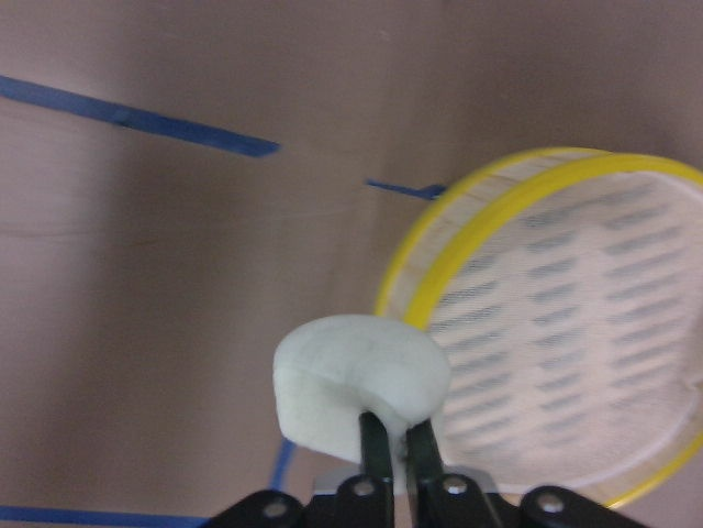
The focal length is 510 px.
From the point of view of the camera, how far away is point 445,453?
30.1 centimetres

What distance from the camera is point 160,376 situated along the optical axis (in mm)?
295

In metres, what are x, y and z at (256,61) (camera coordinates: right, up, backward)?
(-0.050, 0.104, -0.258)

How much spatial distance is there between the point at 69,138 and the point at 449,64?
0.652 feet

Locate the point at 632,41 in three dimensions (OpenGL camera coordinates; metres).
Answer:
(0.157, 0.127, -0.287)

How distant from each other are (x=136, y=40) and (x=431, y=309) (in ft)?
0.639

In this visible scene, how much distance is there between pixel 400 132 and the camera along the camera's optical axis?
279 millimetres

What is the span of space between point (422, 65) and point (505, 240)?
105mm

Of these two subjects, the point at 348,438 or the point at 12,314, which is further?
the point at 12,314

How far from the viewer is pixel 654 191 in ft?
0.961

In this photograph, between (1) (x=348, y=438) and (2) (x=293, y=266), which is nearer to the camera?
(1) (x=348, y=438)

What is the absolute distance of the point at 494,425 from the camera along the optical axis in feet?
0.998

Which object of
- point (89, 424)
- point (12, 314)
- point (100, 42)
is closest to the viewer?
point (100, 42)

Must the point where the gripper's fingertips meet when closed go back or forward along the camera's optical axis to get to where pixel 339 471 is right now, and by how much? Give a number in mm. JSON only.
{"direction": "back", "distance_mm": 33}

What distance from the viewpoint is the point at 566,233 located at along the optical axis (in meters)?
0.289

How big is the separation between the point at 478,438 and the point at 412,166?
0.166 meters

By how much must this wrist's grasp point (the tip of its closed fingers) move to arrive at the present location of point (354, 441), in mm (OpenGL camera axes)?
(-13, 2, 0)

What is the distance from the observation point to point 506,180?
277 millimetres

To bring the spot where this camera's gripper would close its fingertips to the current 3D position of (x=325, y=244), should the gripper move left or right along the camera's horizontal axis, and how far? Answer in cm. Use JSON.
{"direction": "left", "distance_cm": 2.9}

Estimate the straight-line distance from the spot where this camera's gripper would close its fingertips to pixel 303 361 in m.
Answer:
0.040

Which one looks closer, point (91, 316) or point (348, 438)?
point (348, 438)

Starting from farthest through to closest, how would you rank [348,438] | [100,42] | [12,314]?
[12,314], [100,42], [348,438]

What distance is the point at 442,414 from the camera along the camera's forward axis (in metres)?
0.158

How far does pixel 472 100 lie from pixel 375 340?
0.573 feet

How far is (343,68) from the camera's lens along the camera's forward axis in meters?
0.266

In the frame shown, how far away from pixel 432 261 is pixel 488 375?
8.6 cm

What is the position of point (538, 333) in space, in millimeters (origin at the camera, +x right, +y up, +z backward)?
(107, -39, -295)
